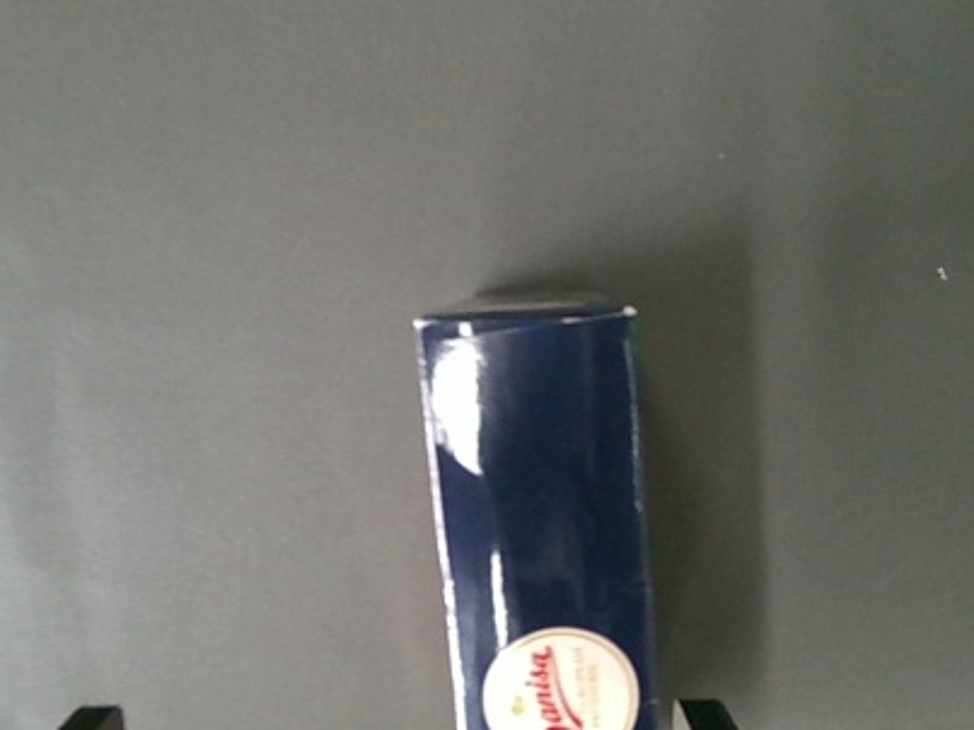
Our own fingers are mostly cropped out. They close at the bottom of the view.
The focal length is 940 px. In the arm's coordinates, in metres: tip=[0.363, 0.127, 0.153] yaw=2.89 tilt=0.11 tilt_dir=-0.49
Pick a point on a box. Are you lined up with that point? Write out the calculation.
Box: at (552, 610)
Going straight down, the gripper lands at: (471, 498)
Gap right in the picture ~ 0.028 m
Gap up in the picture ~ 0.008 m (measured parallel to the ground, though from here the point appears below the landing spot)
Picture right, in the arm's axes = (cos(yaw), sin(yaw)) = (cos(2.89), sin(2.89)) = (-0.969, 0.249)
Picture up, in the arm's axes = (-sin(yaw), cos(yaw)) = (-0.249, -0.969)
Move = gap right * picture right + gap up * picture up = 0.028 * (-0.969, 0.249) + 0.008 * (-0.249, -0.969) = (-0.029, -0.001) m
Target = tip + move = (0.363, 0.127) + (-0.029, -0.001) = (0.334, 0.126) m
Distance to move = sqrt((-0.029)**2 + (-0.001)**2) = 0.029 m
Lined up (within 0.02 m)? 0.029 >= 0.02, so no
